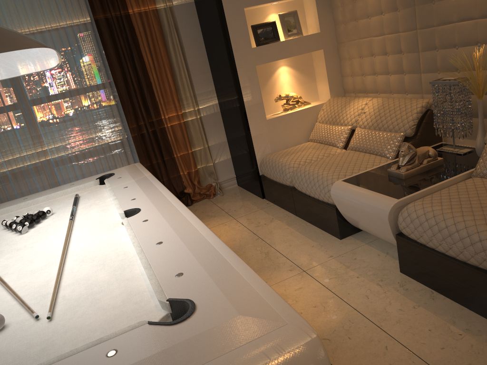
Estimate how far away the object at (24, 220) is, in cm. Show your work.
Edge pixels: (2, 225), (52, 211)
Physical span ≈ 31.3 cm
Apparent span = √((52 - 2)² + (225 - 211)²) = 52 px
Focal length ≈ 420 px
Distance = focal length · physical span / apparent span = 420 · 31.3 / 52 = 252.8 cm
